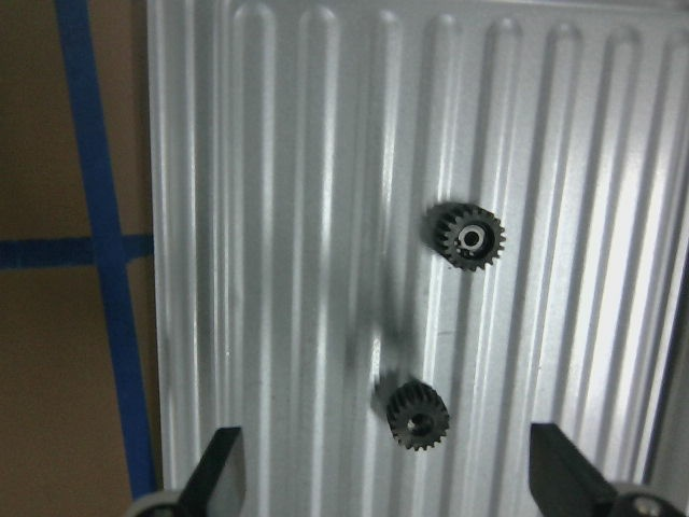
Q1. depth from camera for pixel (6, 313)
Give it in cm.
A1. 17.9 cm

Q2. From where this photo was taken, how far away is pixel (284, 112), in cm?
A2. 16.9 cm

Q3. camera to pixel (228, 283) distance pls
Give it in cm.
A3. 18.0 cm

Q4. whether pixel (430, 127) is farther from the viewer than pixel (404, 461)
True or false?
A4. false

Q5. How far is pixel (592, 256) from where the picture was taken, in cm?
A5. 18.6 cm

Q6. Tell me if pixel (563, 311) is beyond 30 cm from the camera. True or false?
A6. false

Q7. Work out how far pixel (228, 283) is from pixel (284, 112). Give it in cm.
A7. 6.3 cm

